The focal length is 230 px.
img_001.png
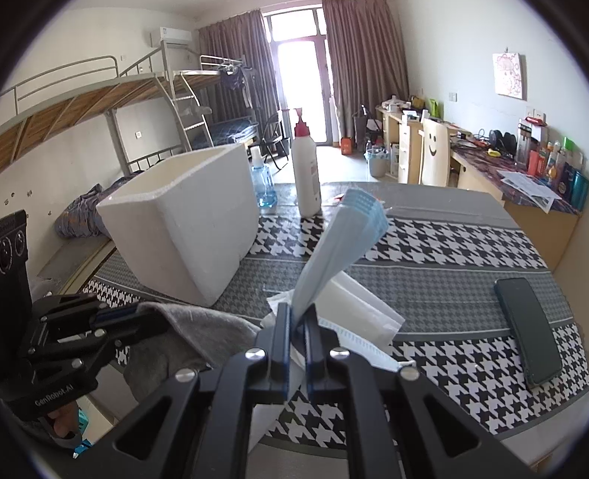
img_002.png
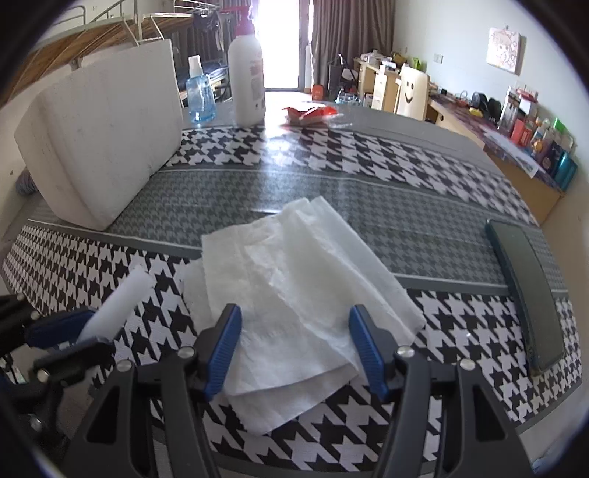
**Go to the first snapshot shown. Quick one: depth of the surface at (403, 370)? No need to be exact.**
~6 centimetres

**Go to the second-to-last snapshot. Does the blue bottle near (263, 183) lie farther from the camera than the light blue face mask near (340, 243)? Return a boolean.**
true

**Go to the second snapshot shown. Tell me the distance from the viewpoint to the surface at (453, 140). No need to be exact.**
~32 centimetres

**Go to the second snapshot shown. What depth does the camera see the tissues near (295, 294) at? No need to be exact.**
~13 centimetres

